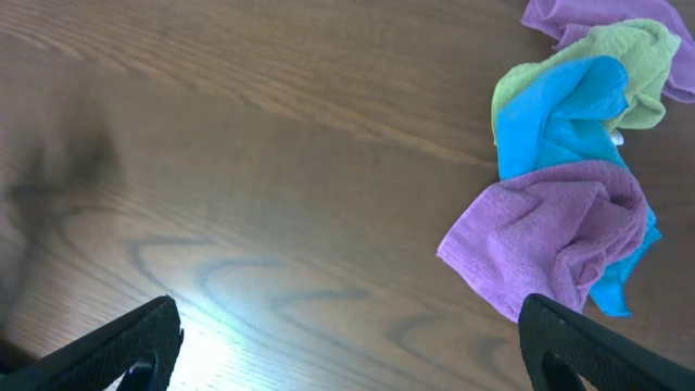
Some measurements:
How big is the purple cloth located at (554, 223) along its longest side, in centimetres? Just the number.
19.1
Estimate the camera's range to the purple cloth located at (554, 223). In centimetres, please. Just the number.
34.8
